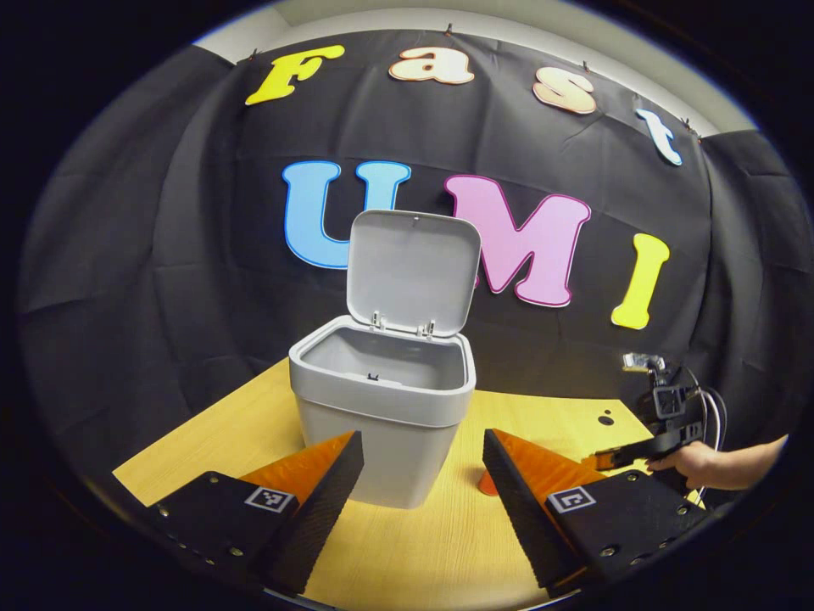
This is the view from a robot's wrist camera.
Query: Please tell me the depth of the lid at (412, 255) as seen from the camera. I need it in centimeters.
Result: 39.6 centimeters
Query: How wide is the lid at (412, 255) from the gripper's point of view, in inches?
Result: 7.9 inches
